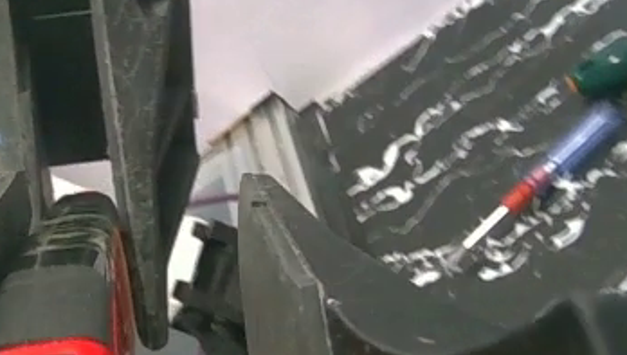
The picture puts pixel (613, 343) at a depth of 3.7 centimeters.
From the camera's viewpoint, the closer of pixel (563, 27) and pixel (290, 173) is pixel (563, 27).
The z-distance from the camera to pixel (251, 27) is 80.3 centimeters.
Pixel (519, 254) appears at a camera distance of 58.3 centimeters.
